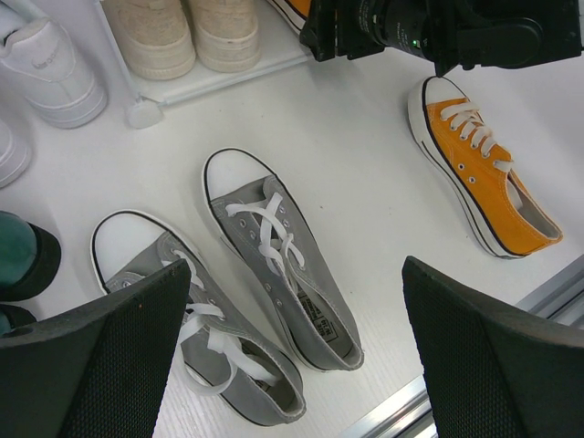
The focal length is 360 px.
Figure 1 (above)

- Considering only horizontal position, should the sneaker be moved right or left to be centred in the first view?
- left
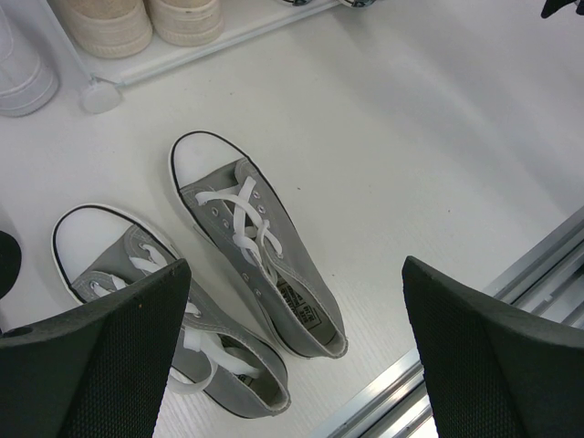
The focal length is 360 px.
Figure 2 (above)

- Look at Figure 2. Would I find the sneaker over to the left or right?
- left
